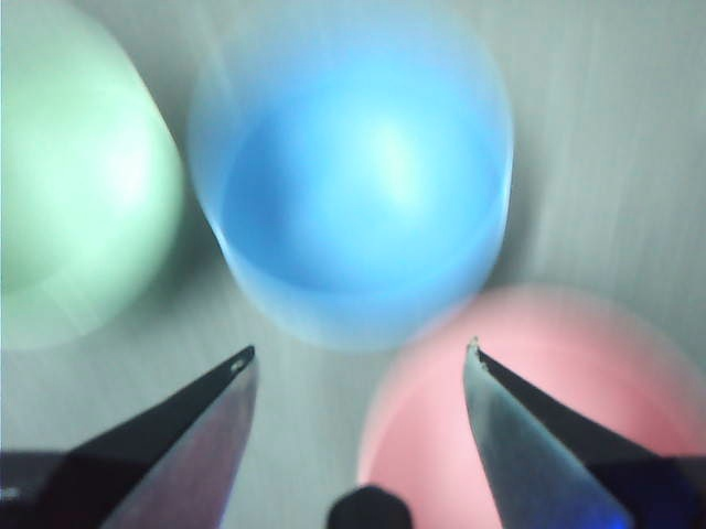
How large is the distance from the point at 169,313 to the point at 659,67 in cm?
32.1

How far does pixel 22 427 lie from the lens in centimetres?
27.2

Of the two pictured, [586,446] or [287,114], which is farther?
[287,114]

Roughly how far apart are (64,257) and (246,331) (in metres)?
0.111

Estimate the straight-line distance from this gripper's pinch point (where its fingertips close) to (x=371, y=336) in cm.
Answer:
14.2

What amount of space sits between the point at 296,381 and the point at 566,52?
0.252 m

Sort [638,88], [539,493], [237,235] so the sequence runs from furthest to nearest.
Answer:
[638,88], [237,235], [539,493]

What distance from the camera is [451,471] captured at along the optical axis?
6.3 centimetres

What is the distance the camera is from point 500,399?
90 millimetres

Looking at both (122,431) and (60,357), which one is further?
(60,357)

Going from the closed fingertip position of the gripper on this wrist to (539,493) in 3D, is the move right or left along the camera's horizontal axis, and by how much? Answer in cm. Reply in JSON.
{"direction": "right", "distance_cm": 1.9}

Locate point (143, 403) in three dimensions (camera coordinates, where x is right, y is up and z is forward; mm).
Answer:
(-118, -76, 270)

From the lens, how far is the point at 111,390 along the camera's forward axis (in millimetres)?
273

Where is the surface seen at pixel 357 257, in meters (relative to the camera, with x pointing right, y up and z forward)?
(-0.002, 0.003, 0.258)

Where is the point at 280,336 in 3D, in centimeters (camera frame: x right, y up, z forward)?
(-4.5, -4.1, 27.6)

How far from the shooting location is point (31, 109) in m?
0.277

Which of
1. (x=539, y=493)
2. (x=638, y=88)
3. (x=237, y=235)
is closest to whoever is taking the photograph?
(x=539, y=493)

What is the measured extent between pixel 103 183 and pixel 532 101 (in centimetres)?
25.3

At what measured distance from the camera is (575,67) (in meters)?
0.301

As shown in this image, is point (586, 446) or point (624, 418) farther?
point (624, 418)

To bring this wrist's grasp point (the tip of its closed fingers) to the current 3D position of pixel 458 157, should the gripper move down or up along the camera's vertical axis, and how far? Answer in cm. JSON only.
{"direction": "up", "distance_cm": 8.1}

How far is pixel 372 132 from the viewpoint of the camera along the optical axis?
11.12 inches

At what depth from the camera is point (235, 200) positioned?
0.792ft

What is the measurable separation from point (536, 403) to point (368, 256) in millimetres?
180

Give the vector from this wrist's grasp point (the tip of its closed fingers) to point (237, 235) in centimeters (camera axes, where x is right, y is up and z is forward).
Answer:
(-5.9, 3.9, 10.1)

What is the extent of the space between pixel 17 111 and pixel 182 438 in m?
0.288

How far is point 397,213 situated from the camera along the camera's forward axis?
0.266 meters
